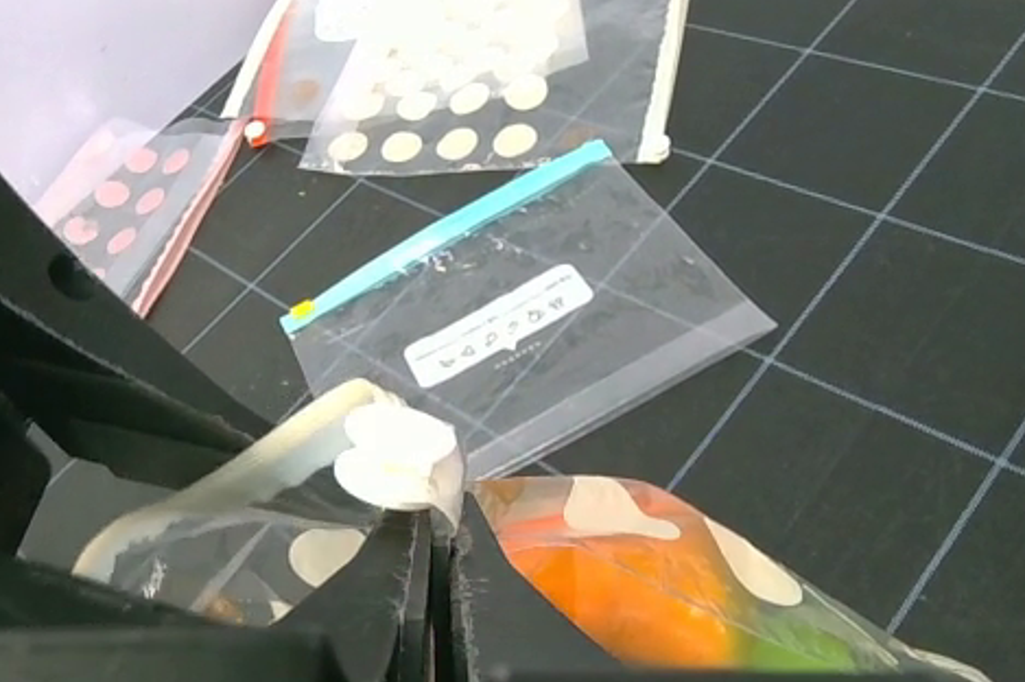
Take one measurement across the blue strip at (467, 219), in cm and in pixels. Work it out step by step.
Real size ≈ 22.9 cm
Edges: (282, 323), (605, 143)
Size in the image = √((605 − 282)² + (323 − 143)²) = 370 px
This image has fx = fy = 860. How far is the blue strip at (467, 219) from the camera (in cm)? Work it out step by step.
Depth = focal length × real size / size in the image = 860 × 22.9 / 370 = 53.2 cm
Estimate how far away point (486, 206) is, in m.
0.524
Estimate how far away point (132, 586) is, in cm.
15.3
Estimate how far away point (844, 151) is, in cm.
47.8
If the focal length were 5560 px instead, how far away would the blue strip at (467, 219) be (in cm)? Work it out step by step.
Depth = focal length × real size / size in the image = 5560 × 22.9 / 370 = 344.1 cm
